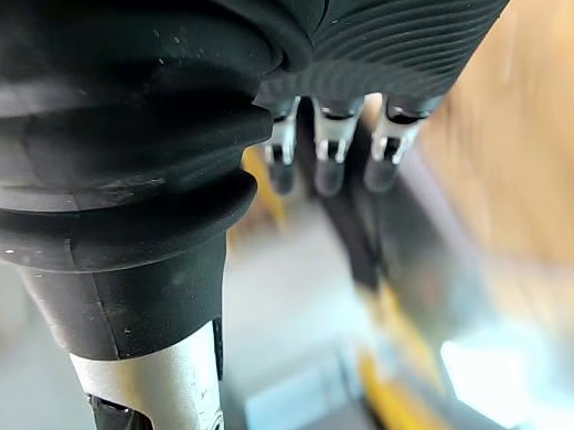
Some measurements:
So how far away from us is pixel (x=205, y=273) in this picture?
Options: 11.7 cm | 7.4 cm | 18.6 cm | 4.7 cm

7.4 cm

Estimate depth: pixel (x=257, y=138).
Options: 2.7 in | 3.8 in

2.7 in

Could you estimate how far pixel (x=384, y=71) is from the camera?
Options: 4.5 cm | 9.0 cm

9.0 cm

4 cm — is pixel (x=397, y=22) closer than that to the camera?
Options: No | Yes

No

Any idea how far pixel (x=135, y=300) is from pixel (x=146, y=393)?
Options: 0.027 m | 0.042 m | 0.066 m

0.027 m

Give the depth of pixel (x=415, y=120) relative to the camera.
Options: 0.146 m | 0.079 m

0.146 m

